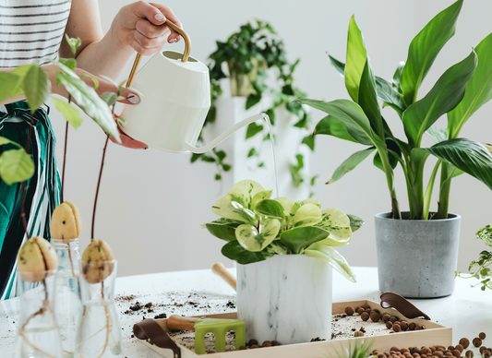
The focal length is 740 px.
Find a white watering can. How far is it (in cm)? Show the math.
Pixel: (173, 101)
Edges: (167, 20), (186, 151)
Size in the image = √((186 − 167)² + (151 − 20)²) = 132 px
Physical size ≈ 20.1 cm
Distance = focal length × physical size / size in the image = 740 × 20.1 / 132 = 112.7 cm
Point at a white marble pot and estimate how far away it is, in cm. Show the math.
Pixel: (285, 299)
Edges: (237, 296), (330, 302)
Size in the image = √((330 − 237)² + (302 − 296)²) = 93 px
Physical size ≈ 12.9 cm
Distance = focal length × physical size / size in the image = 740 × 12.9 / 93 = 102.6 cm
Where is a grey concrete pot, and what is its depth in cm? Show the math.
Pixel: (417, 255)
Edges: (376, 232), (453, 275)
Size in the image = √((453 − 376)² + (275 − 232)²) = 88 px
Physical size ≈ 16.2 cm
Distance = focal length × physical size / size in the image = 740 × 16.2 / 88 = 136.2 cm
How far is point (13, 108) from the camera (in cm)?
135.0
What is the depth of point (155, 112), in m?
1.119
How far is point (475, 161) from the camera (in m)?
1.209
